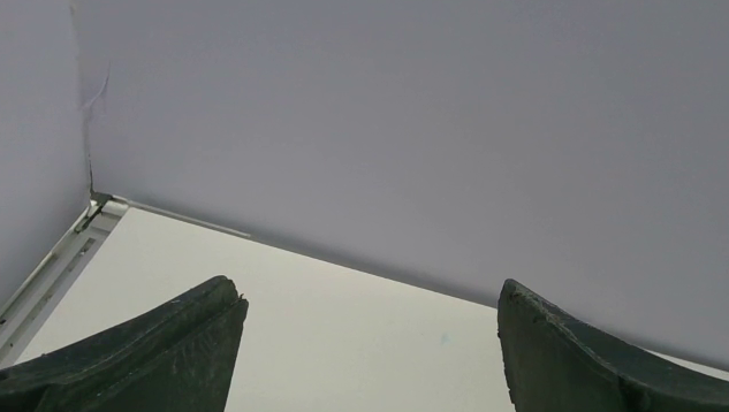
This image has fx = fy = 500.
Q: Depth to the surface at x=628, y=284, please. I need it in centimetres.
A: approximately 65.3 cm
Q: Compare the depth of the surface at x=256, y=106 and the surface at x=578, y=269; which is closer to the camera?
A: the surface at x=256, y=106
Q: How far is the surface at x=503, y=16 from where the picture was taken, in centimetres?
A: approximately 45.7 cm
